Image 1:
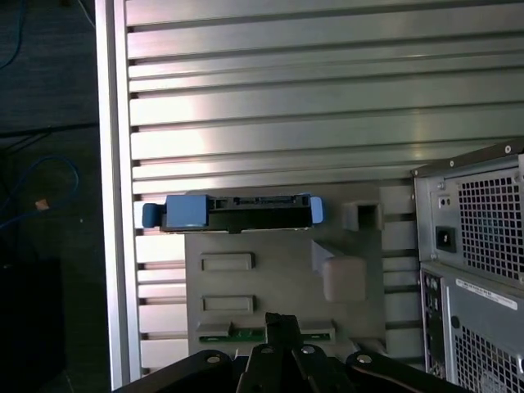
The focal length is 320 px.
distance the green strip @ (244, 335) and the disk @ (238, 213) 185 mm.
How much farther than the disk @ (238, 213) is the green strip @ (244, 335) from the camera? 128 mm.
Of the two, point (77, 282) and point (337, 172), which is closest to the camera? Point (337, 172).
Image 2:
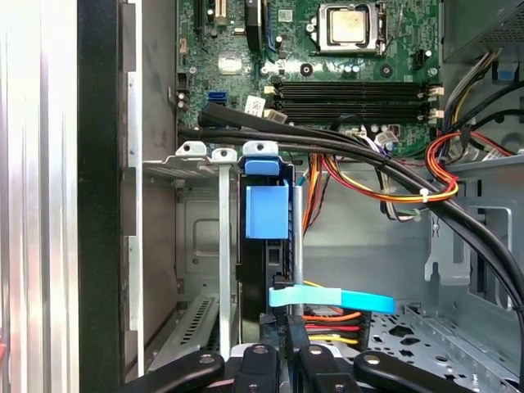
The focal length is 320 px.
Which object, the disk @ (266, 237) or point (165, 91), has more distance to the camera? Point (165, 91).
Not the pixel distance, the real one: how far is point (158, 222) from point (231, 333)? 121 mm.
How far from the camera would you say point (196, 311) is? 270 mm.
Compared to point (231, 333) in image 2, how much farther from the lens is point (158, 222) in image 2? 88 mm.
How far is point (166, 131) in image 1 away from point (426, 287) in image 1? 332 mm.
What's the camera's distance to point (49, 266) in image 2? 317 mm.
